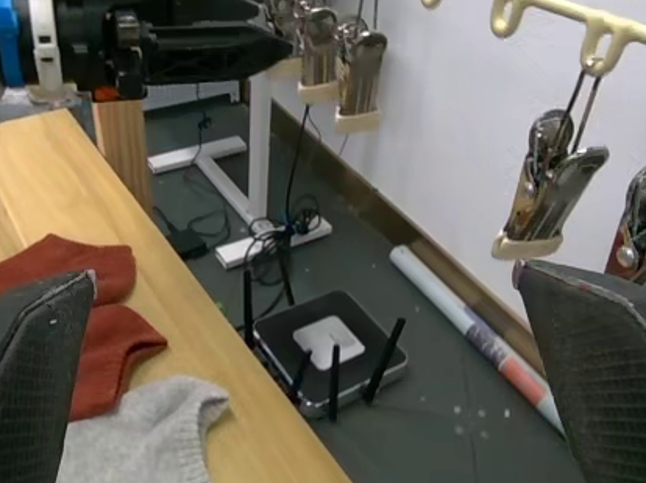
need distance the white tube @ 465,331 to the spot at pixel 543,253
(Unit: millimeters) Roughly 1022 millimeters.
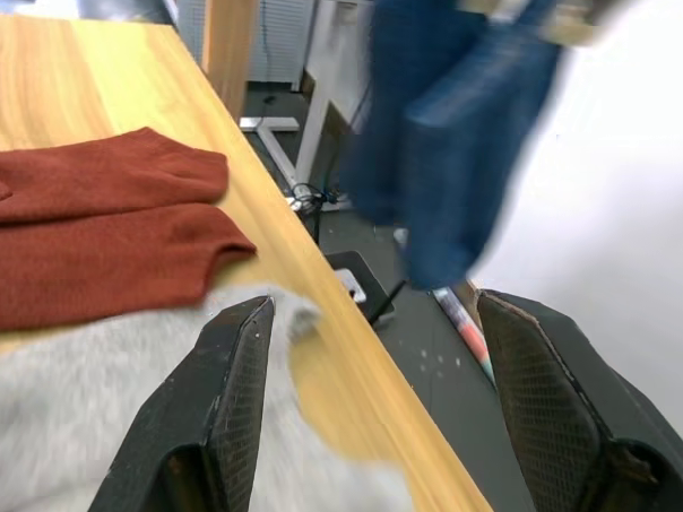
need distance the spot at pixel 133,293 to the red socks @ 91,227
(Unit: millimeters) Roughly 59 millimeters.
